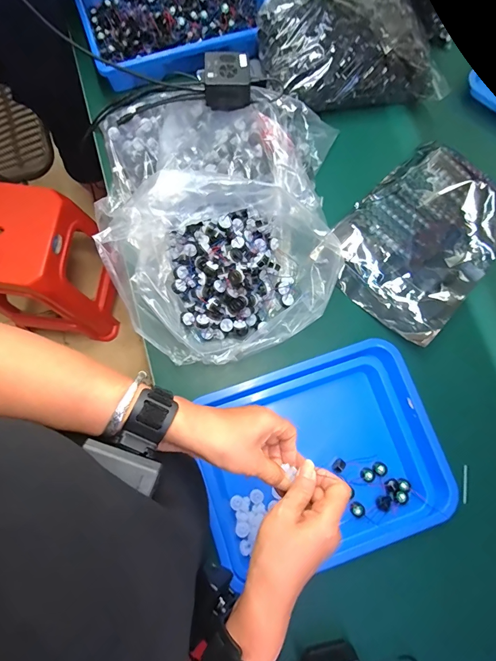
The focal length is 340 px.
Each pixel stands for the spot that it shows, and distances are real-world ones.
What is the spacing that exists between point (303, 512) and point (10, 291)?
0.999m

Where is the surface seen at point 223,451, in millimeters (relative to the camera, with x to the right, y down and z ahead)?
(-22, 108, 303)

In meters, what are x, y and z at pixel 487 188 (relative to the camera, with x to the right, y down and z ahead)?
(0.422, -0.251, 0.617)

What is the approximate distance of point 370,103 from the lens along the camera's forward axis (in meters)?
0.704

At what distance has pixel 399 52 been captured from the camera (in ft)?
2.111

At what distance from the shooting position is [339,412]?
0.583 meters

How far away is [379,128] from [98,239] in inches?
25.69

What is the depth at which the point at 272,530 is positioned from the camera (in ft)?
1.003

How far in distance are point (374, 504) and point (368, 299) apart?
342mm

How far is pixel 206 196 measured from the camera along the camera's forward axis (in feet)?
1.587

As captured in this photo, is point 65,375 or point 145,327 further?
point 145,327

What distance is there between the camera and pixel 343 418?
0.583 metres

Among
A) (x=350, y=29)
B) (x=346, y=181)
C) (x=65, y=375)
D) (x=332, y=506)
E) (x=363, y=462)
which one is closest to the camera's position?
(x=65, y=375)

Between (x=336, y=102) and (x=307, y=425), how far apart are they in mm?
623

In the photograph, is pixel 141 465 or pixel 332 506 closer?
pixel 141 465

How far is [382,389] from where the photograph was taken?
0.578 metres

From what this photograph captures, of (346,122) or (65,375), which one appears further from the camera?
(346,122)

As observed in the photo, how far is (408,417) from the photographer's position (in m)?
0.570

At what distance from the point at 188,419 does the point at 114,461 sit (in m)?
0.068

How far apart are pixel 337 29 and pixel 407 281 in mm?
473

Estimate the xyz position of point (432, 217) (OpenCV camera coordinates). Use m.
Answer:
(0.332, -0.203, 0.626)

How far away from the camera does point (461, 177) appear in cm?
63.2

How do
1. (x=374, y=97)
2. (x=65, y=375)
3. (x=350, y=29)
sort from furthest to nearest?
(x=374, y=97)
(x=350, y=29)
(x=65, y=375)
